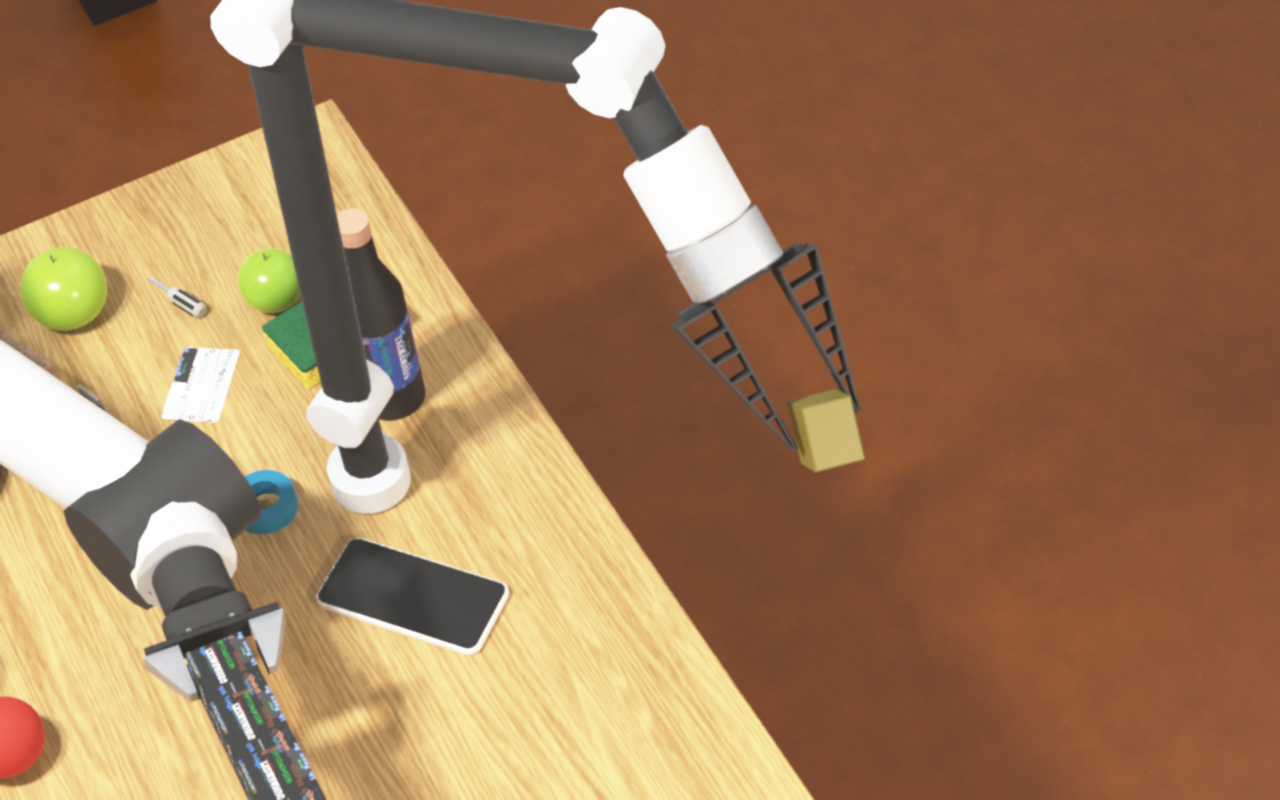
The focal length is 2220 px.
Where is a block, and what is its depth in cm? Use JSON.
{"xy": [826, 430], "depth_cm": 161.1}
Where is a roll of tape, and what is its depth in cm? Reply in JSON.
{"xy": [282, 506], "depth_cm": 194.6}
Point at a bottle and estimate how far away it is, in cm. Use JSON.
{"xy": [382, 316], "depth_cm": 191.8}
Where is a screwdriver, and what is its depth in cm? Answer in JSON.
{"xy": [182, 299], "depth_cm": 211.4}
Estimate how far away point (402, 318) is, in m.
1.941
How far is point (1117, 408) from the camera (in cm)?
294.3
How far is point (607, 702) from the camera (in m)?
1.819
